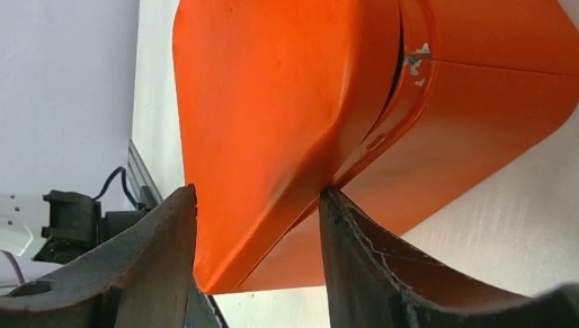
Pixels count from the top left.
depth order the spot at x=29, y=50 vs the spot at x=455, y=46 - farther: The spot at x=29, y=50
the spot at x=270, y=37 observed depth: 16.0 centimeters
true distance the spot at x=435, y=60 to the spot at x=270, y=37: 6.7 centimeters
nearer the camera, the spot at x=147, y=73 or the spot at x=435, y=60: The spot at x=435, y=60
